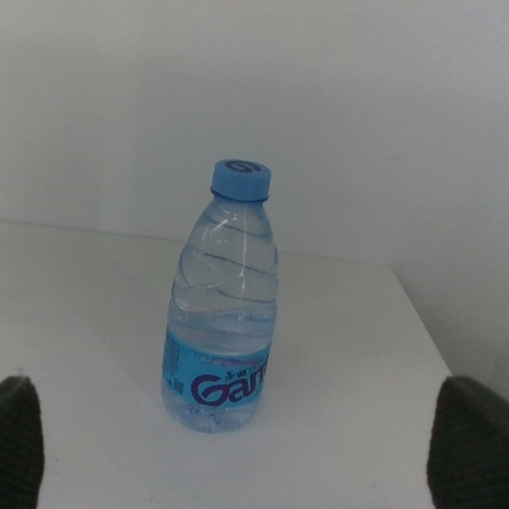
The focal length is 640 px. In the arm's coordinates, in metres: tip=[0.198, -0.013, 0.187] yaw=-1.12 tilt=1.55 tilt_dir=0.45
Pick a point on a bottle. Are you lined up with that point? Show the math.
Bottle: pixel (221, 325)
Going straight down, the gripper lands: below the picture
Offset right in the picture ~ 0.013 m
Offset up in the picture ~ 0.220 m
Picture right, in the arm's axes = (cos(yaw), sin(yaw)) = (cos(-1.12), sin(-1.12)) = (0.436, -0.900)
Picture up, in the arm's axes = (-sin(yaw), cos(yaw)) = (0.900, 0.436)
Move = offset right * picture right + offset up * picture up = 0.013 * (0.436, -0.900) + 0.220 * (0.900, 0.436) = (0.204, 0.084) m
Goal = tip + move = (0.198, -0.013) + (0.204, 0.084) = (0.402, 0.071) m
Distance to move = sqrt(0.204**2 + 0.084**2) = 0.221 m
Lined up (within 0.02 m)? 0.221 >= 0.02, so no
